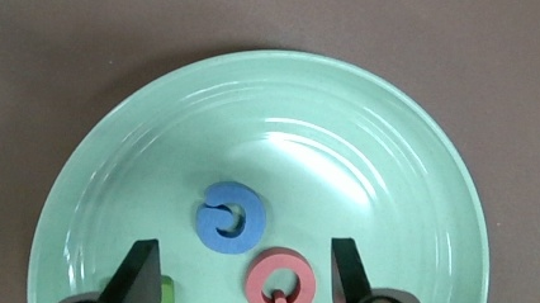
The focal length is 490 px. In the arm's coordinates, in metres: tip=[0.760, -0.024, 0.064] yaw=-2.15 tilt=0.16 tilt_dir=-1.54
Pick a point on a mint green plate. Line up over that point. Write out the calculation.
Mint green plate: at (401, 145)
Going straight down, the gripper lands at: (235, 214)
Error right in the image ≈ 0.074 m
Error up in the image ≈ 0.029 m
Image right, in the arm's axes = (cos(yaw), sin(yaw)) = (cos(-2.15), sin(-2.15)) = (-0.547, -0.837)
Image up, in the arm's axes = (-sin(yaw), cos(yaw)) = (0.837, -0.547)
Move = error right × image right + error up × image up = 0.074 × (-0.547, -0.837) + 0.029 × (0.837, -0.547) = (-0.016, -0.078) m
Goal = tip + move = (0.760, -0.024) + (-0.016, -0.078) = (0.744, -0.102) m
Length of the move = √((-0.016)² + (-0.078)²) = 0.080 m
Lined up already (within 0.02 m)? 0.080 ≥ 0.02, so no
